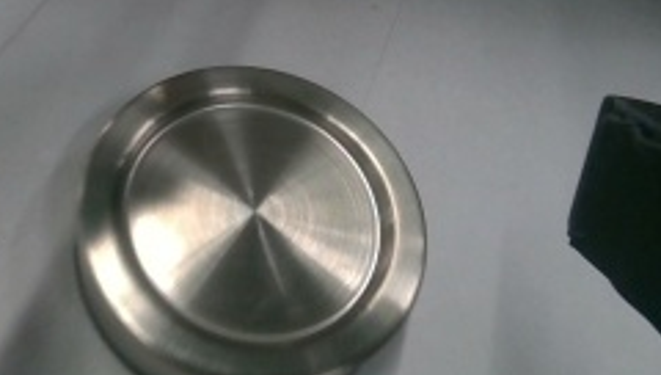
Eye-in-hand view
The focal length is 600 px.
Q: how far between the round brushed-steel lid seen at <252, 232> and the spot at pixel <574, 271>
Give it in centimeters.
A: 8.7 cm.
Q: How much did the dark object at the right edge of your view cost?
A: Can't tell from the photo.
Q: Need to know if the spot at pixel <519, 235> is further from the camera than the round brushed-steel lid seen at <252, 232>. (yes/no)
A: Yes.
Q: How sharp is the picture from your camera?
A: The picture is rather soft and grainy, with little fine detail.
Q: please estimate depth for the spot at pixel <510, 208>
Give it in centimeters.
A: 16.4 cm.
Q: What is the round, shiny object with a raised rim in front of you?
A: It looks like a brushed-metal lid, or the end of a metal container.
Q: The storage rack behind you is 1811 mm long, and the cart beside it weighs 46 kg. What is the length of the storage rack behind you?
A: 1811 mm
